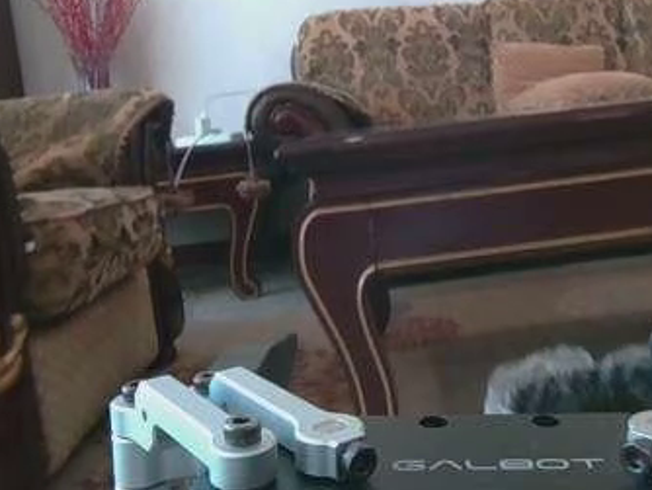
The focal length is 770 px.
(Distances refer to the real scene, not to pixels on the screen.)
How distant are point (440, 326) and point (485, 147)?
0.899m

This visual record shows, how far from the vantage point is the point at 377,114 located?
284.1 centimetres

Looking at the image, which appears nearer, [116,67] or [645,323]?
[645,323]

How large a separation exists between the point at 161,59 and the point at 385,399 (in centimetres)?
245.3

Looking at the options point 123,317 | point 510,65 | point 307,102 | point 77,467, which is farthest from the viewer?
point 510,65

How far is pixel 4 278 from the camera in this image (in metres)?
1.155

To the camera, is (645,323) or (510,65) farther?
(510,65)

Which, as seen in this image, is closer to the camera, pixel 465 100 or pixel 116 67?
pixel 465 100

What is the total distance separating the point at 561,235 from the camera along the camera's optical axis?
1.153 meters

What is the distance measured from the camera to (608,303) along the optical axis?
6.266 feet

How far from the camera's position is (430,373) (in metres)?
1.614

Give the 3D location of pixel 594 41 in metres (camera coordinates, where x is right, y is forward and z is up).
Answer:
(1.052, 2.867, 0.796)

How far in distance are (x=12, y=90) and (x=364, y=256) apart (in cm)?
249.3

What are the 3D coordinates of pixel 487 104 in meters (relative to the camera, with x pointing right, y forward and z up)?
(0.600, 2.795, 0.523)

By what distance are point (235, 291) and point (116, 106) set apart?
36.42 inches

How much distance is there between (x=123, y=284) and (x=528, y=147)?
935 millimetres

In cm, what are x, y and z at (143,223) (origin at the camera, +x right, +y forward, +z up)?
(-35.7, 159.6, 4.6)

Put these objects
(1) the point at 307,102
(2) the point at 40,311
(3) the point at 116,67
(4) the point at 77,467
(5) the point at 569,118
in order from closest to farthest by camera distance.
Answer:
(5) the point at 569,118
(2) the point at 40,311
(4) the point at 77,467
(1) the point at 307,102
(3) the point at 116,67

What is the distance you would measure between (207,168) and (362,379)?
4.681 feet

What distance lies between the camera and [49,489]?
136.2cm

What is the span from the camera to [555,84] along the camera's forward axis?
243.9 cm

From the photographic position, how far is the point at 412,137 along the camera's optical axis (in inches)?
41.83

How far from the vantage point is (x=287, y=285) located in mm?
2667
